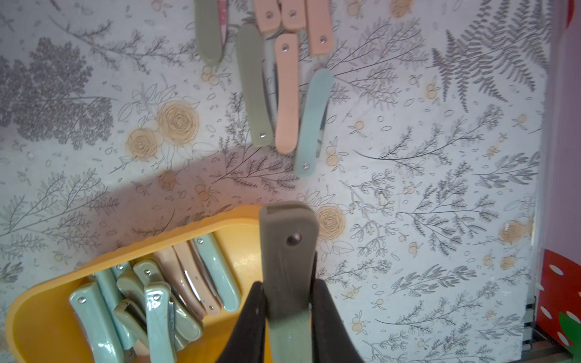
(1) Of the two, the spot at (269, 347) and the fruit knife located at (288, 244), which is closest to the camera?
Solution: the fruit knife located at (288, 244)
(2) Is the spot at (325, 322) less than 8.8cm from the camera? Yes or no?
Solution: yes
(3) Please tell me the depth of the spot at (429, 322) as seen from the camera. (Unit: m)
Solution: 0.257m
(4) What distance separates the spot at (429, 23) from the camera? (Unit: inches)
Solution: 7.6in
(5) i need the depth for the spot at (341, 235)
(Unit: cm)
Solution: 23.0cm
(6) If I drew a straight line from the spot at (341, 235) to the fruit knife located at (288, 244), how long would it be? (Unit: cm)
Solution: 16.9cm
